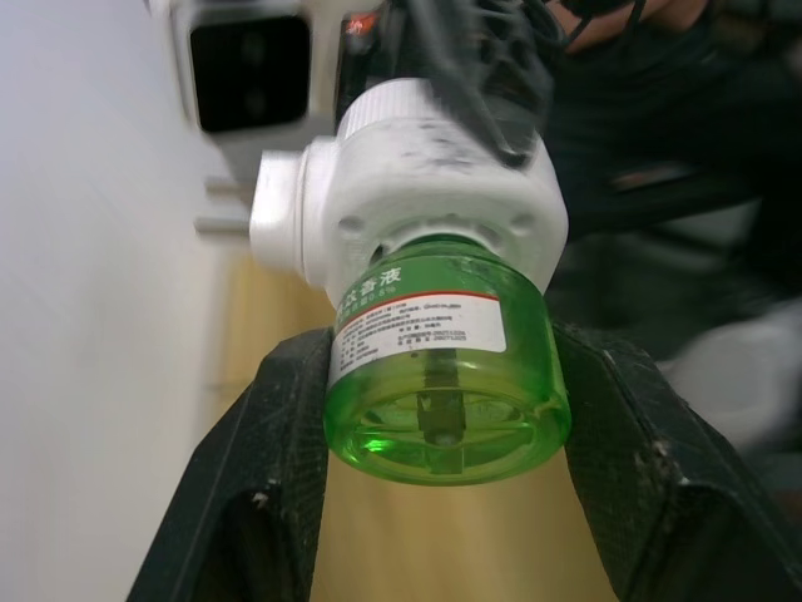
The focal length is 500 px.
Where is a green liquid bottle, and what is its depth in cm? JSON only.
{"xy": [446, 389], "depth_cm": 7.0}
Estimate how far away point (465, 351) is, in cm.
7.1
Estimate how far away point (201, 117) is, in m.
0.157
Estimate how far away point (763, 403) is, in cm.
34.6
